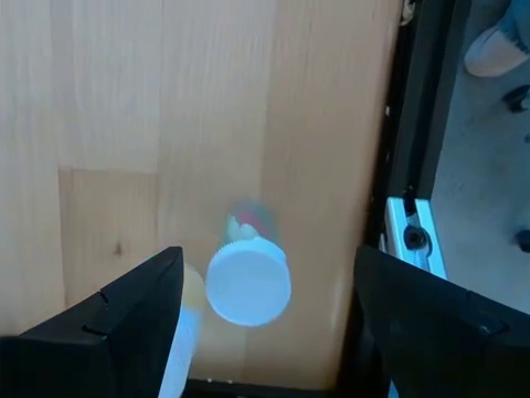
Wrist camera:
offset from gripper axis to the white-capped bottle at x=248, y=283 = Left 0.5 centimeters, then down 0.7 centimeters.
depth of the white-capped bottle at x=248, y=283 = 11.2 centimeters.
